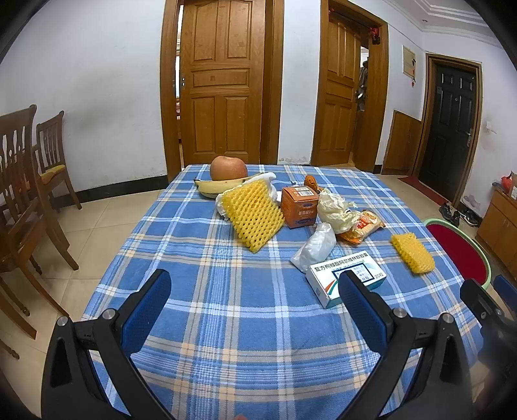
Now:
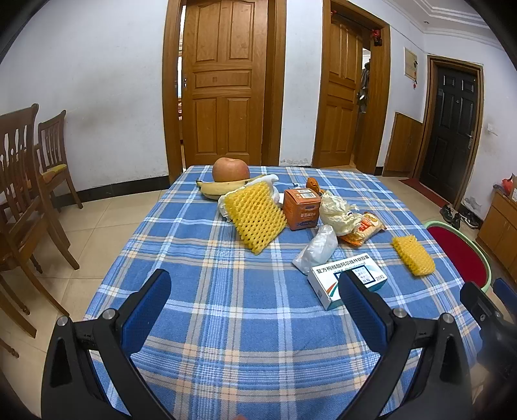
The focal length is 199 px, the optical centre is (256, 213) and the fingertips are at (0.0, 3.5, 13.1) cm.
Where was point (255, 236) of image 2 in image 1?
[253, 235]
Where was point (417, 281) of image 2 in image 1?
[417, 279]
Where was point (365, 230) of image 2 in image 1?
[364, 227]
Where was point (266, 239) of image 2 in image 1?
[264, 237]
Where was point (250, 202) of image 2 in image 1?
[247, 200]
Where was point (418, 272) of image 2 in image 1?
[418, 270]
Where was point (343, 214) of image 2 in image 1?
[341, 212]
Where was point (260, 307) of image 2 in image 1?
[258, 305]
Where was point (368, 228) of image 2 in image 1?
[367, 225]
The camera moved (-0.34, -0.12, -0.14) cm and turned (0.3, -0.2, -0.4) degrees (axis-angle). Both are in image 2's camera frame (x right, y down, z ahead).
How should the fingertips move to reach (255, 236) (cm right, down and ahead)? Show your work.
Match in image 1: (253, 235)
Lens distortion: small
Without the rotation = (253, 235) rotated by (-0.3, 0.2, 0.4) degrees = (254, 236)
Disparity in x = 254 − 255 = -1 px, too small to triangulate
Depth ≈ 25.3 cm
Right of the camera = (x − centre x) × depth ÷ focal length = (255 − 256) × 25.3 ÷ 199 = -0.1 cm
Down from the camera = (y − centre y) × depth ÷ focal length = (236 − 213) × 25.3 ÷ 199 = 2.9 cm
Offset = (right, down, depth) − fingertips = (-0.1, 2.9, 25.3) − (0.0, 3.5, 13.1) = (-0.1, -0.6, 12.2) cm
Between the fingers? no
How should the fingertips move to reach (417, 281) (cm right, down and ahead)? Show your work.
Match in image 1: (417, 279)
Lens distortion: too large to triangulate
Depth ≈ 19.9 cm
Right of the camera ≈ 22.8 cm
Down from the camera ≈ 9.6 cm
Offset = (right, down, depth) − fingertips = (22.8, 9.6, 19.9) − (0.0, 3.5, 13.1) = (22.8, 6.1, 6.8) cm
Between the fingers? no
